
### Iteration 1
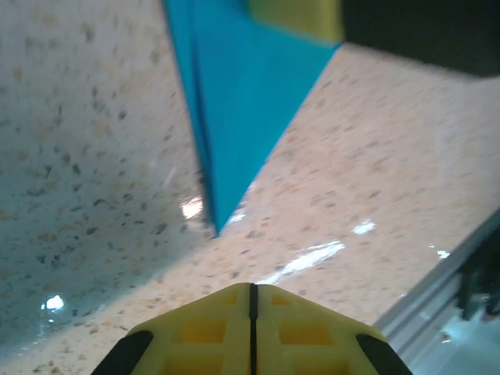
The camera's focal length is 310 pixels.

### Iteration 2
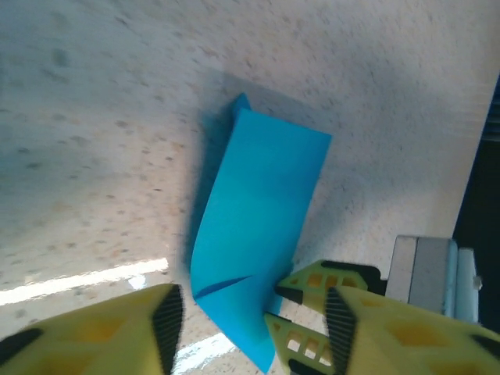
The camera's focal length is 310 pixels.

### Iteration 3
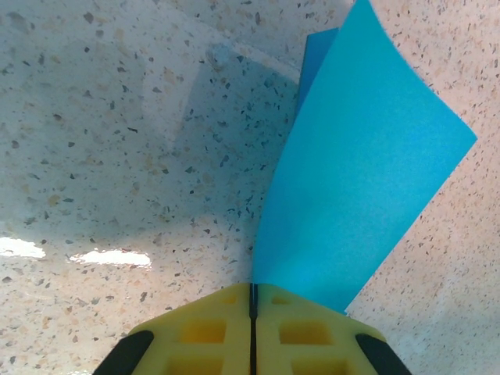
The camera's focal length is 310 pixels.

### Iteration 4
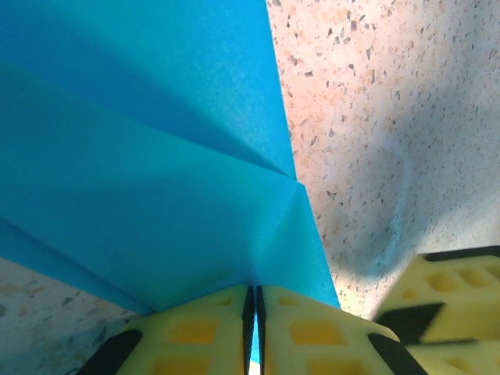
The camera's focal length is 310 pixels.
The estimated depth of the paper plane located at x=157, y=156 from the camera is 5.8 cm.
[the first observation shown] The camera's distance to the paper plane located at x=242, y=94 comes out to 10.3 cm.
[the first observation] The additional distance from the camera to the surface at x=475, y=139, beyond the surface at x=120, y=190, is 12.6 cm.
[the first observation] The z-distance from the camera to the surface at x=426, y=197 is 19.8 cm.
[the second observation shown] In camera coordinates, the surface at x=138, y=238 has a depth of 13.8 cm.
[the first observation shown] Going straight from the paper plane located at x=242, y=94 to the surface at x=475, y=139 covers 20.0 cm.
